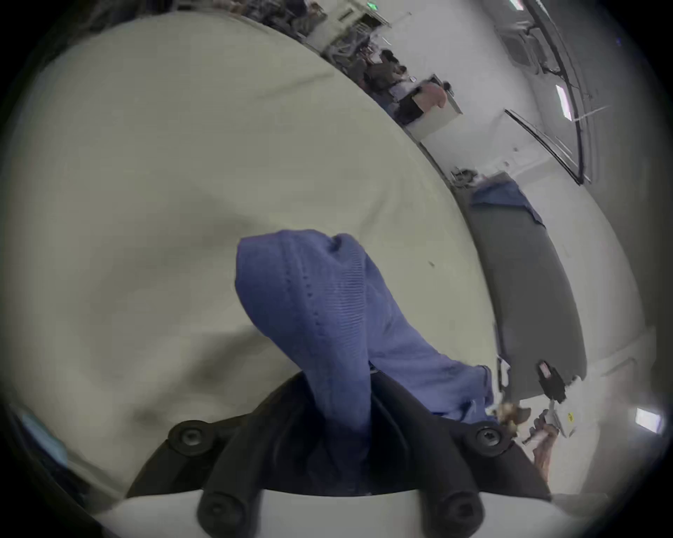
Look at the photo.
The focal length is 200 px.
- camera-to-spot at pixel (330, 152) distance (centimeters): 29.6
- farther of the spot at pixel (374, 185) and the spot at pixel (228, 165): spot at pixel (374, 185)
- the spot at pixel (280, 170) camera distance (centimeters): 20.9
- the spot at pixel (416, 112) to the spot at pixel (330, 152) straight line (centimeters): 753.2
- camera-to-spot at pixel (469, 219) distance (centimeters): 118.9
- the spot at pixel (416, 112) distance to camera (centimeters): 506.5
